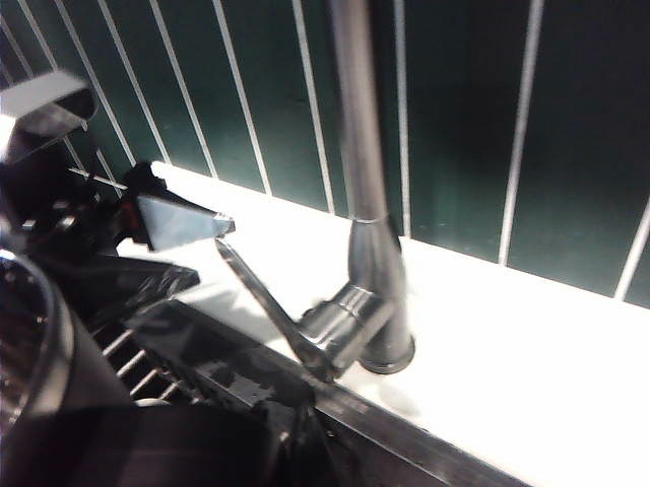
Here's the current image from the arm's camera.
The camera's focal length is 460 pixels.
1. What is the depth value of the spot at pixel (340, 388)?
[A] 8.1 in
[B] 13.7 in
B
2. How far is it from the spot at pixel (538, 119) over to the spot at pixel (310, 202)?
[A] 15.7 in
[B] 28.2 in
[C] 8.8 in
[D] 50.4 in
C
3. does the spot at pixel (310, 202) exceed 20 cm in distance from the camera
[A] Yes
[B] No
A
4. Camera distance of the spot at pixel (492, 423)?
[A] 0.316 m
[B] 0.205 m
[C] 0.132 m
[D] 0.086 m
A
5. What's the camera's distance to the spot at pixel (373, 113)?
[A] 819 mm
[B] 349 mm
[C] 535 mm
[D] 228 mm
D
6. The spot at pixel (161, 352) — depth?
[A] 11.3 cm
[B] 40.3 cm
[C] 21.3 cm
B
